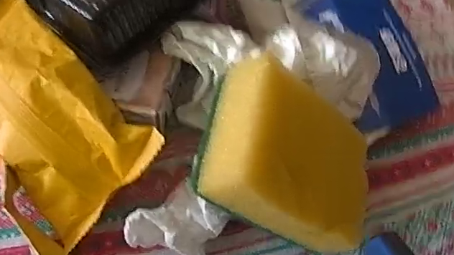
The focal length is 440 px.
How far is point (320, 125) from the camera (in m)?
0.183
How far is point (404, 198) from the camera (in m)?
0.219
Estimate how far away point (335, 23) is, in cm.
24.2
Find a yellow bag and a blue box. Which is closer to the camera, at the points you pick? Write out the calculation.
Yellow bag: pixel (54, 129), depth ≈ 19.6 cm
Blue box: pixel (402, 97), depth ≈ 22.9 cm
Comparison: 19.6 < 22.9
Closer to the camera: yellow bag
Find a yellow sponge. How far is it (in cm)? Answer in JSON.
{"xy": [282, 157], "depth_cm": 16.6}
